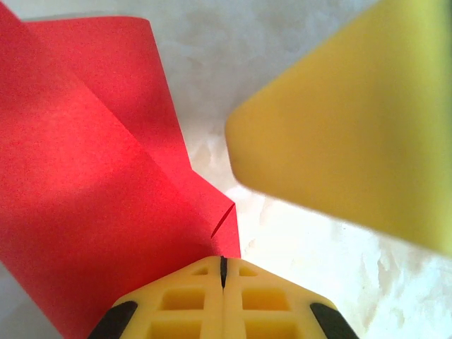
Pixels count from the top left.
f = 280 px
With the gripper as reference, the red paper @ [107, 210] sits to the left.
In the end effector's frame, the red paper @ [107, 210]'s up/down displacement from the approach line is 3.0cm up.
